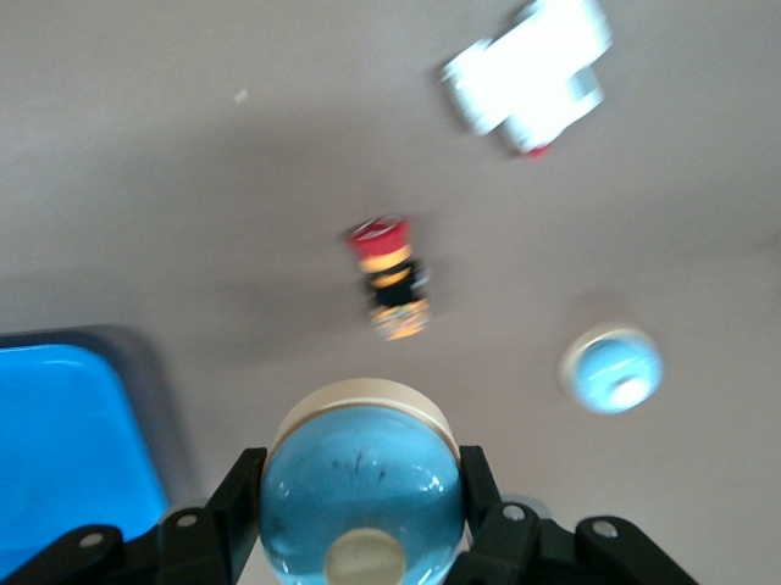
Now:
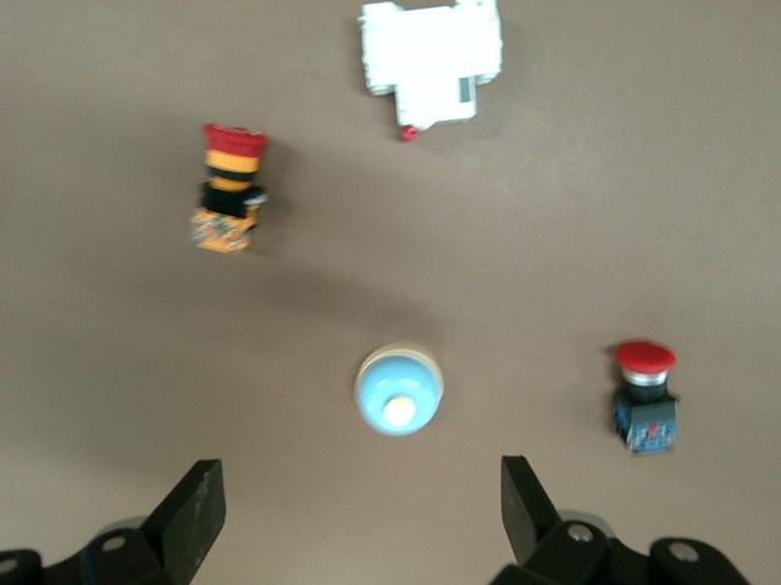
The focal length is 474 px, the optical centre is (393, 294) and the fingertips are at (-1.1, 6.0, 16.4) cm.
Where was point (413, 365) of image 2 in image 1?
[617, 346]
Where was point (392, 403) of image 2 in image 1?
[621, 387]
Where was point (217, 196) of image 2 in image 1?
[390, 292]
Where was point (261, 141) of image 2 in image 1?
[404, 228]
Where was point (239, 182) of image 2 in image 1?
[401, 271]
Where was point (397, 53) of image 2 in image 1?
[499, 87]
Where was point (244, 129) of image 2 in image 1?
[382, 224]
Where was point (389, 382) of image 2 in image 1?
[605, 371]
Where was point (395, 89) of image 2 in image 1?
[506, 117]
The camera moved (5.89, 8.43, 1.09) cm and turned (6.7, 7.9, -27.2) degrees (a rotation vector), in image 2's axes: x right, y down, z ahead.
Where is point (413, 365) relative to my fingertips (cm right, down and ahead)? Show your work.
Same point in image 1: (617, 346)
Lens distortion: small
Without the rotation = (617, 346) rotated by (-6.7, -7.9, 27.2) degrees = (490, 478)
Shift in y = 478 - 365 = 113 px
Pixels from centre = 478 - 294 = 184 px
Depth = (focal length · move down - pixels from centre · move ahead) / shift = (474 · 8.43 - 184 · 1.09) / 113 = (3995.82 - 200.56) / 113 = 3795.26 / 113 = 33.6 cm
Right of the camera = (x - centre x) · depth / focal length = (413 - 393) · 33.6 / 474 = 1.4 cm
Down from the camera = (y - centre y) · depth / focal length = (365 - 294) · 33.6 / 474 = 5.0 cm
Offset = (right, down, depth) - fingertips = (1.4, 5.0, 33.6) - (-1.1, 6.0, 16.4) = (2.5, -1.0, 17.2) cm
Between the fingers? no
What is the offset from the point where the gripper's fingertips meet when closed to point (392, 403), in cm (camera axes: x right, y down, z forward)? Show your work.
Same point in image 1: (621, 387)
Lens distortion: small
Without the rotation = (621, 387) rotated by (-6.7, -7.9, 27.2) degrees = (476, 518)
Shift in y = 518 - 403 = 115 px
Pixels from centre = 518 - 294 = 224 px
Depth = (focal length · move down - pixels from centre · move ahead) / shift = (474 · 8.43 - 224 · 1.09) / 115 = (3995.82 - 244.16) / 115 = 3751.66 / 115 = 32.6 cm
Right of the camera = (x - centre x) · depth / focal length = (392 - 393) · 32.6 / 474 = -0.1 cm
Down from the camera = (y - centre y) · depth / focal length = (403 - 294) · 32.6 / 474 = 7.5 cm
Offset = (right, down, depth) - fingertips = (-0.1, 7.5, 32.6) - (-1.1, 6.0, 16.4) = (1.0, 1.5, 16.2) cm
Between the fingers? no
